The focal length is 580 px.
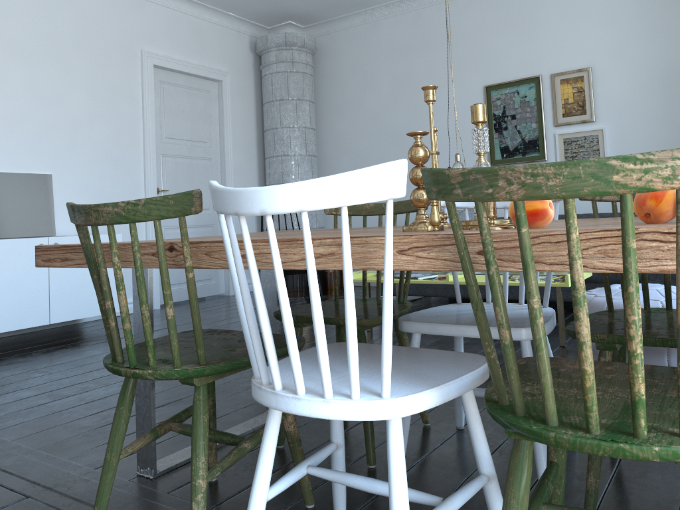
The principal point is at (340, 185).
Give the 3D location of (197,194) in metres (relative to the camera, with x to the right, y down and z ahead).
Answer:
(-0.30, 0.02, 1.21)

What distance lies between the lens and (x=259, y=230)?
6794 mm

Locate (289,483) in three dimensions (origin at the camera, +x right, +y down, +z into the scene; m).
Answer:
(-0.11, 0.63, 1.24)

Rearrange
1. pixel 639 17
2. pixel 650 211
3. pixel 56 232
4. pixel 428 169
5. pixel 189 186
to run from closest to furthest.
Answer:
pixel 428 169
pixel 650 211
pixel 56 232
pixel 639 17
pixel 189 186

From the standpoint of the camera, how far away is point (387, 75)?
651cm

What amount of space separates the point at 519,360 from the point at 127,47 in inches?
203

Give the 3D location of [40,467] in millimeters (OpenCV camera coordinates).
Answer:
(-958, 903, 1868)

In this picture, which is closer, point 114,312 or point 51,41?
point 114,312

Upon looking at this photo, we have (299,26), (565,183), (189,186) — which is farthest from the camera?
(299,26)

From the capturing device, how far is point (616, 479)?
1610mm

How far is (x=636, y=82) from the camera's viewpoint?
201 inches

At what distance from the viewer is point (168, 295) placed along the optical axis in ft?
4.15

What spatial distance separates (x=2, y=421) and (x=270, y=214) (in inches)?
81.6

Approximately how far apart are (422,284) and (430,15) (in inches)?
116

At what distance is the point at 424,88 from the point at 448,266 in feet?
2.72

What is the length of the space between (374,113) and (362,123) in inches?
7.3

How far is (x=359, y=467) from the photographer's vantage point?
1.77 m

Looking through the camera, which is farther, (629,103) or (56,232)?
(629,103)

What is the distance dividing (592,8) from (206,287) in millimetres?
4636

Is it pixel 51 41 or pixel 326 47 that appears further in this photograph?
pixel 326 47

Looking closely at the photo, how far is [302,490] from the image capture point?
1532mm

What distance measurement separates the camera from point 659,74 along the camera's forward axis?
197 inches

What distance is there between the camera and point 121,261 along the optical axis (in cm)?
145
